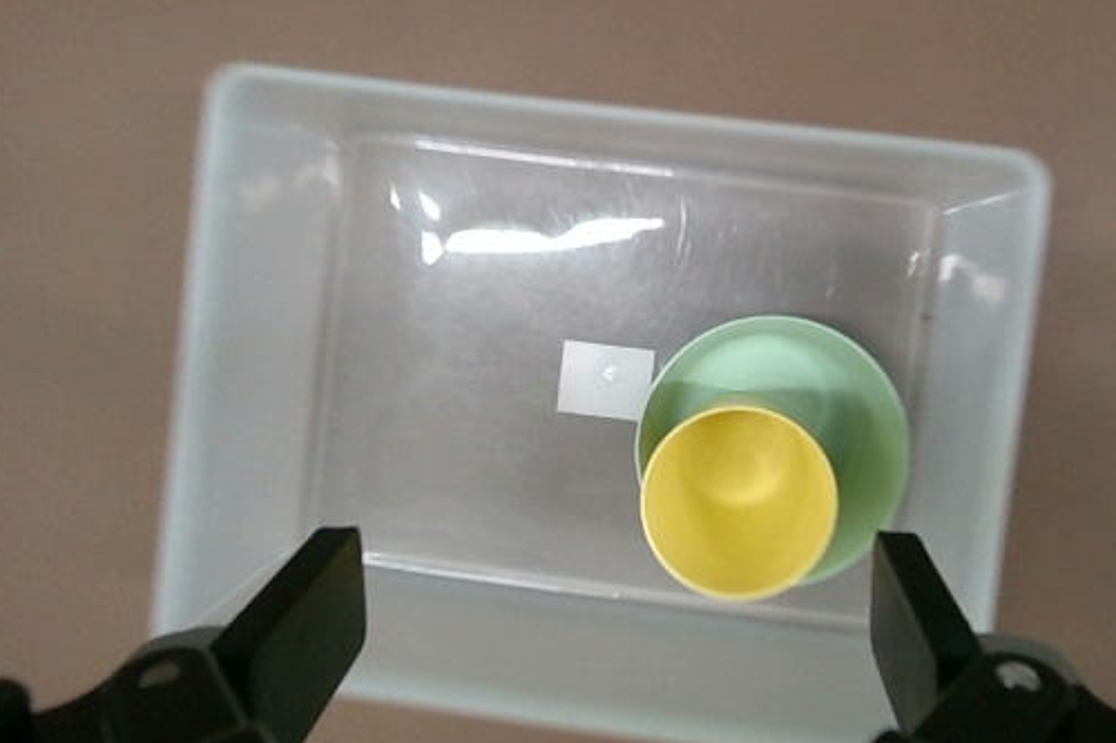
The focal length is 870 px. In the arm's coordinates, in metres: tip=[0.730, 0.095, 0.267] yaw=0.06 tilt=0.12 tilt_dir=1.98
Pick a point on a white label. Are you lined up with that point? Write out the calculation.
White label: at (608, 378)
Where the gripper would land: (674, 397)
Gap right in the image: about -0.033 m
Gap up in the image: about 0.009 m
Image right, in the arm's axes = (cos(yaw), sin(yaw)) = (cos(0.06), sin(0.06)) = (0.998, 0.060)
Image up, in the arm's axes = (-sin(yaw), cos(yaw)) = (-0.060, 0.998)
Move = gap right * image right + gap up * image up = -0.033 * (0.998, 0.060) + 0.009 * (-0.060, 0.998) = (-0.033, 0.007) m
Goal = tip + move = (0.730, 0.095) + (-0.033, 0.007) = (0.697, 0.102) m
Distance to move = sqrt((-0.033)^2 + 0.007^2) = 0.034 m
Lined up (within 0.02 m)? 0.034 >= 0.02, so no
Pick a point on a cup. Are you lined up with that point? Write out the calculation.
Cup: at (737, 498)
Where the gripper would land: (674, 397)
Gap right in the image: about 0.029 m
Gap up in the image: about -0.038 m
Image right, in the arm's axes = (cos(yaw), sin(yaw)) = (cos(0.06), sin(0.06)) = (0.998, 0.060)
Image up, in the arm's axes = (-sin(yaw), cos(yaw)) = (-0.060, 0.998)
Move = gap right * image right + gap up * image up = 0.029 * (0.998, 0.060) + (-0.038) * (-0.060, 0.998) = (0.031, -0.036) m
Goal = tip + move = (0.730, 0.095) + (0.031, -0.036) = (0.761, 0.059) m
Distance to move = sqrt(0.031^2 + (-0.036)^2) = 0.048 m
Lined up (within 0.02 m)? 0.048 >= 0.02, so no
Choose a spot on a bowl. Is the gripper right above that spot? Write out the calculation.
Bowl: at (855, 404)
Where the gripper would land: (674, 397)
Gap right in the image: about 0.086 m
Gap up in the image: about -0.003 m
Image right, in the arm's axes = (cos(yaw), sin(yaw)) = (cos(0.06), sin(0.06)) = (0.998, 0.060)
Image up, in the arm's axes = (-sin(yaw), cos(yaw)) = (-0.060, 0.998)
Move = gap right * image right + gap up * image up = 0.086 * (0.998, 0.060) + (-0.003) * (-0.060, 0.998) = (0.086, 0.002) m
Goal = tip + move = (0.730, 0.095) + (0.086, 0.002) = (0.816, 0.097) m
Distance to move = sqrt(0.086^2 + 0.002^2) = 0.086 m
Lined up (within 0.02 m)? 0.086 >= 0.02, so no
